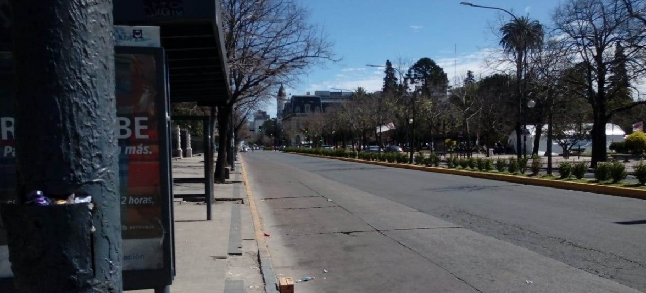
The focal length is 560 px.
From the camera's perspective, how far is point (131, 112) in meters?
4.64

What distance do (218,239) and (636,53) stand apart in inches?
821

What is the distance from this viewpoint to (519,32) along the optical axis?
3420 centimetres

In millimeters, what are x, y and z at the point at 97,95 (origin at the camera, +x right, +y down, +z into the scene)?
(-752, -168, 1877)

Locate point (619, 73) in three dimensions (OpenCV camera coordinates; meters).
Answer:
(13.50, -3.33, 25.58)

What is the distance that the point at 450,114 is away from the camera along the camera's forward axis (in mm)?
60205

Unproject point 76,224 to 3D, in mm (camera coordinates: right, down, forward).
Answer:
(-771, 242, 1759)

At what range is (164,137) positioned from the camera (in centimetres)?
457

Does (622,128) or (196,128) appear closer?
(196,128)

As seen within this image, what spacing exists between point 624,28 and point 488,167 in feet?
27.2

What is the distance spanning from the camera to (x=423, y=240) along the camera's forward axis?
32.9ft

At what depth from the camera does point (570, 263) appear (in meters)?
8.02

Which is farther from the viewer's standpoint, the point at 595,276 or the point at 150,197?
the point at 595,276

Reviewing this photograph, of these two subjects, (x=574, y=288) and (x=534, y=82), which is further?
(x=534, y=82)

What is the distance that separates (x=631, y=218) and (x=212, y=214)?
30.4 ft

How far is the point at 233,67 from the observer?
18740 millimetres

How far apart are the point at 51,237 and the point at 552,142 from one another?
2482 inches

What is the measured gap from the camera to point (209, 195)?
11610 mm

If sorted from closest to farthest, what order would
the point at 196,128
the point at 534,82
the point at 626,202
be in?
the point at 626,202 < the point at 534,82 < the point at 196,128

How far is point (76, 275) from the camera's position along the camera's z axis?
1766 millimetres

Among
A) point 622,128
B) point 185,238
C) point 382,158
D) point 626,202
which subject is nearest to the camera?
point 185,238

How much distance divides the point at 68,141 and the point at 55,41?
12.4 inches

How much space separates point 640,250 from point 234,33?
14.8 m
